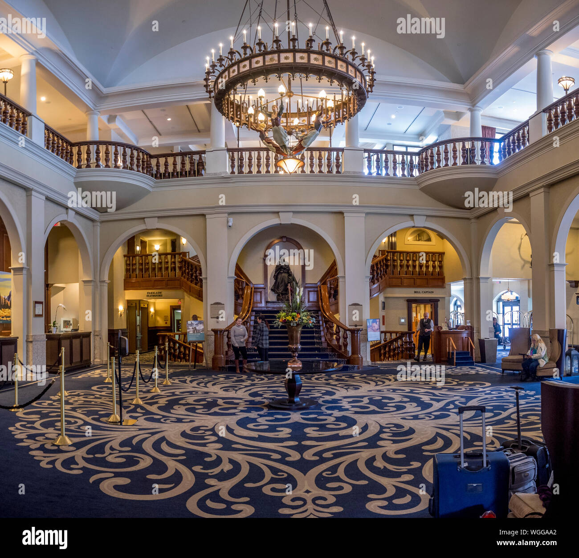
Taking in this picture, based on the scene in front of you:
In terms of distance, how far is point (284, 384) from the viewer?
9.23 metres

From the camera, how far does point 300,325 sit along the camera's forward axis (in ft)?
26.8

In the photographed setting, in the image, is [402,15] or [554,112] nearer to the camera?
[554,112]

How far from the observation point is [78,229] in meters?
12.9

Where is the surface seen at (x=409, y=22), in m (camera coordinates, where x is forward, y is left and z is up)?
(12.80, -3.16, 6.76)

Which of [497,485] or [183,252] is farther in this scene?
[183,252]

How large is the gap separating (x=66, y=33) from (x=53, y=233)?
6481 mm

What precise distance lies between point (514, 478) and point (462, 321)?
16880 millimetres

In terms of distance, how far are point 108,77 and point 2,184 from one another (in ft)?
16.9

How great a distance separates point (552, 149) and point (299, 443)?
8.32 meters

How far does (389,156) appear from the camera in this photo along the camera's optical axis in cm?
1399

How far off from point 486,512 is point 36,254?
10.4 meters

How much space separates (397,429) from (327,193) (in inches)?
326

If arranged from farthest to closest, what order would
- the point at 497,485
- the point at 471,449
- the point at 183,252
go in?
the point at 183,252 > the point at 471,449 > the point at 497,485

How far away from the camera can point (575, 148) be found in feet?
30.4

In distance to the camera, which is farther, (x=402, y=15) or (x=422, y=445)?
(x=402, y=15)

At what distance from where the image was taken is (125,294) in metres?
17.4

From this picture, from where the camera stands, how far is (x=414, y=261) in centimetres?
1734

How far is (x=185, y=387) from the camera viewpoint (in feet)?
30.9

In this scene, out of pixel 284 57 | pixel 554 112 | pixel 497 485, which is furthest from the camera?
pixel 554 112

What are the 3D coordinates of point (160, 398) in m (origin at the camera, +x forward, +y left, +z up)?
(8.18, 2.18, -2.02)

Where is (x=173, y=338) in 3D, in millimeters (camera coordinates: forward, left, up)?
(13781, 3300, -1698)

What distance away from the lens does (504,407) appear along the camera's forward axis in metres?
7.30
